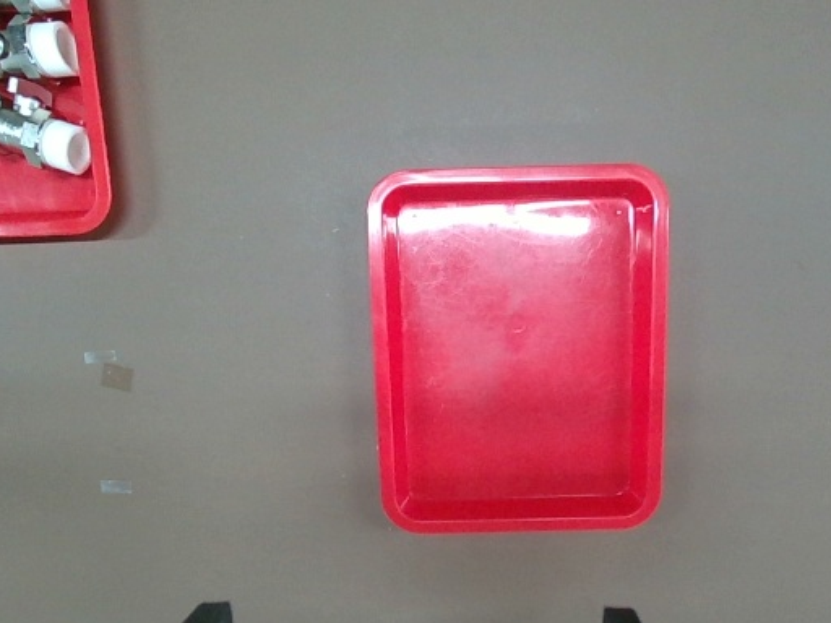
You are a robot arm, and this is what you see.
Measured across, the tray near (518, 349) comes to 26.4 cm.
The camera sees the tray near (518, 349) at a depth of 59.4 cm.
